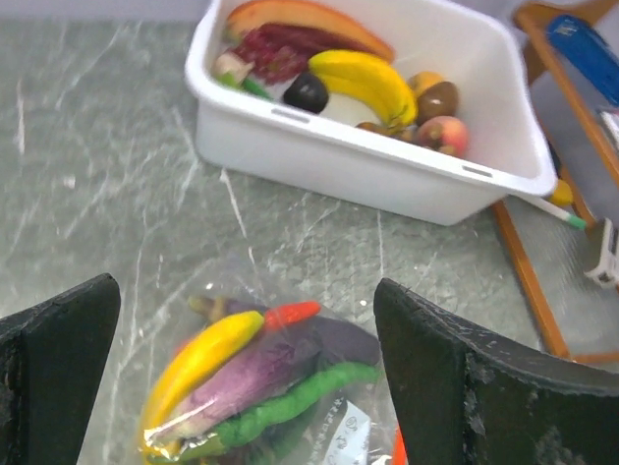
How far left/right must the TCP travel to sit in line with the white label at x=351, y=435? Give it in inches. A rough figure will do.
right 3 in
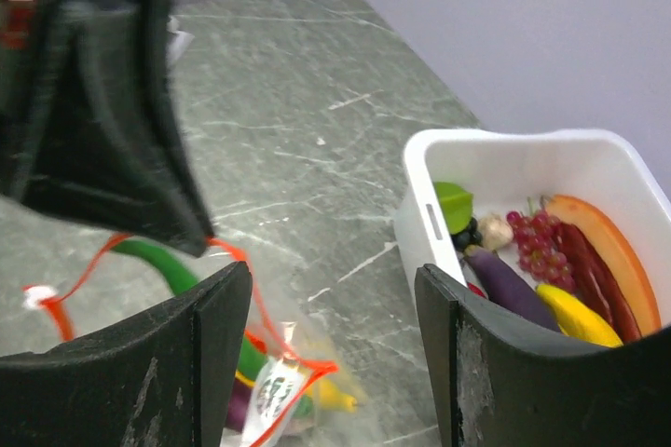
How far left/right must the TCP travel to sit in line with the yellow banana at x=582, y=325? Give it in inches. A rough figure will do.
right 11 in
